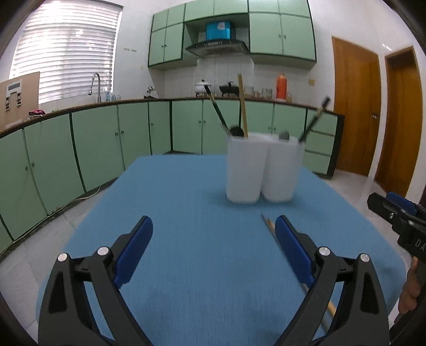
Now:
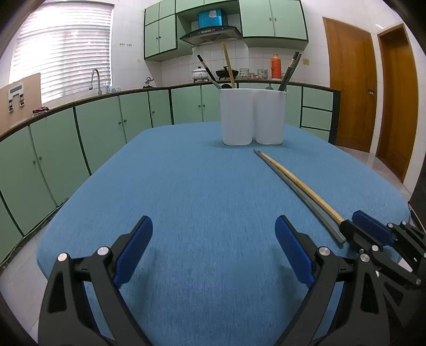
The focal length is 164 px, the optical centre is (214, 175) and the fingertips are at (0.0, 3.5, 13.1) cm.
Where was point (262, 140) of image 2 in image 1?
[271, 194]
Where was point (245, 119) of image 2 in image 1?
[256, 174]
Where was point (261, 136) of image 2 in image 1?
[270, 191]
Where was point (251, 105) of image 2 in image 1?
[264, 159]
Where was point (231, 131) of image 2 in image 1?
[237, 186]
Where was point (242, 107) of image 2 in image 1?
[253, 160]
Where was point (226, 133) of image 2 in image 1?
[232, 188]
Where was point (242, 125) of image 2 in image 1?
[252, 181]
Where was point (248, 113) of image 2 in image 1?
[260, 168]
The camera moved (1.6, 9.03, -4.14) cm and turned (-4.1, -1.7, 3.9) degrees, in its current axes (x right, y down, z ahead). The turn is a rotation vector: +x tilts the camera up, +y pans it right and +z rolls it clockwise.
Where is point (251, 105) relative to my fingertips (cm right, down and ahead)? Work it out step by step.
In image 1: (264, 159)
Lens distortion: too large to triangulate
Depth ≈ 31.4 cm
Right of the camera ≈ 7.9 cm
Down from the camera ≈ -14.5 cm
From the fingertips = (right, down, depth) - fingertips = (7.9, -14.5, 31.4) - (0.0, 3.5, 13.1) = (7.9, -18.0, 18.3) cm
Between the fingers? no
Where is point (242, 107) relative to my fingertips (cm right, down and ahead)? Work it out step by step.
In image 1: (253, 160)
Lens distortion: too large to triangulate
Depth ≈ 31.2 cm
Right of the camera ≈ 5.8 cm
Down from the camera ≈ -13.9 cm
From the fingertips = (right, down, depth) - fingertips = (5.8, -13.9, 31.2) - (0.0, 3.5, 13.1) = (5.8, -17.4, 18.1) cm
Between the fingers? no
